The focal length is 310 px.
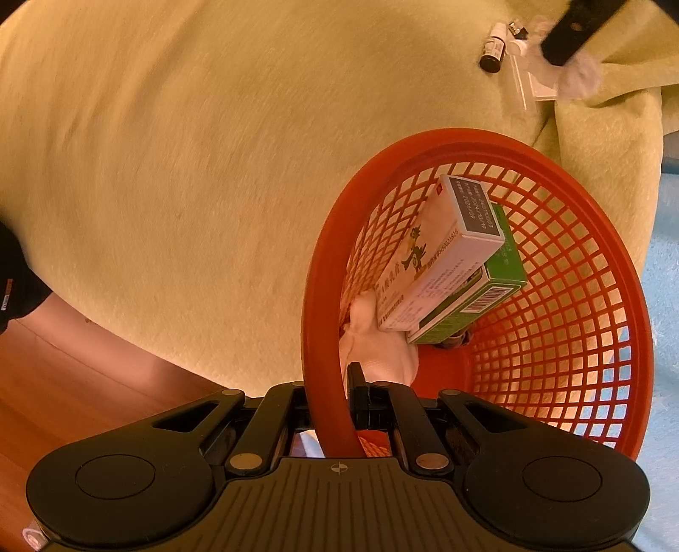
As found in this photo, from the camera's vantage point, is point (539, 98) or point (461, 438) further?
point (539, 98)

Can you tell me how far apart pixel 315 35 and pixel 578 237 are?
28.5cm

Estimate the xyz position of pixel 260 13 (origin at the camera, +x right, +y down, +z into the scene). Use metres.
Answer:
(-0.066, -0.259, 0.232)

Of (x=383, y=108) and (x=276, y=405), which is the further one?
(x=383, y=108)

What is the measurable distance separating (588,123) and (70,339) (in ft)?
3.63

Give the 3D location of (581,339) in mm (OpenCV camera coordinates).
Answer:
(165, 35, 170)

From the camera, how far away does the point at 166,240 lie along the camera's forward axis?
0.26 metres

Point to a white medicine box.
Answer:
[437, 259]

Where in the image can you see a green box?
(475, 297)

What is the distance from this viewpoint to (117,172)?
232mm

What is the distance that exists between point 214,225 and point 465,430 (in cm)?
25.7

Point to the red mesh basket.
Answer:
(316, 297)

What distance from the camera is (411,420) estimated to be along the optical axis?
0.240 ft

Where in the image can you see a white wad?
[378, 353]

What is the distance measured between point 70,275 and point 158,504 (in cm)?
29.2

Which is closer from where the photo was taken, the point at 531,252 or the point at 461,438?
the point at 461,438

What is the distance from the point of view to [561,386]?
178 millimetres

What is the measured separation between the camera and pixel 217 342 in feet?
0.97

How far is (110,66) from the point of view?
201mm

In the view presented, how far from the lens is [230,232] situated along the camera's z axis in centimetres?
27.6

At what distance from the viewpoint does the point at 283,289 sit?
303 mm
